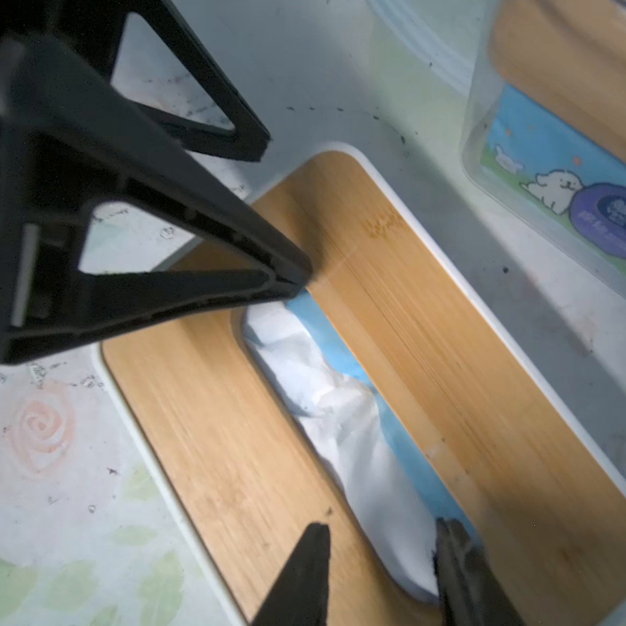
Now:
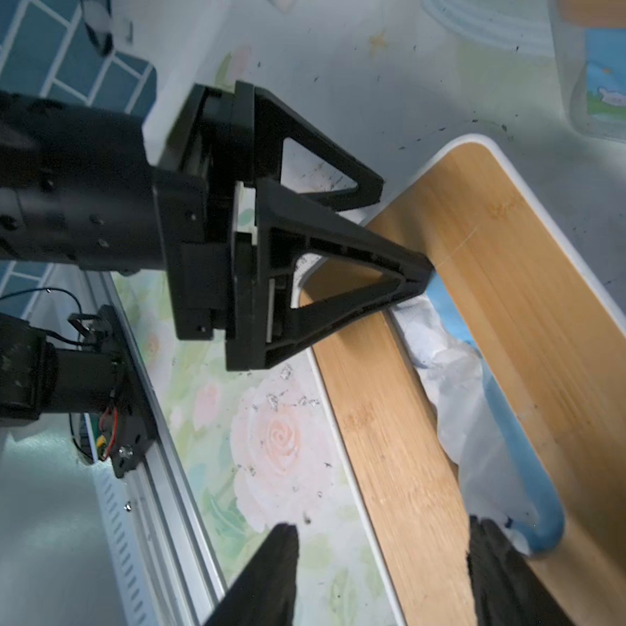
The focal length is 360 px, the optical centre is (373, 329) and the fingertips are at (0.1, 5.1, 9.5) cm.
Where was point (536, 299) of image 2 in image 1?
[428, 323]
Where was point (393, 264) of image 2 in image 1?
[262, 253]
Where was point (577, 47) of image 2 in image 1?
[491, 96]
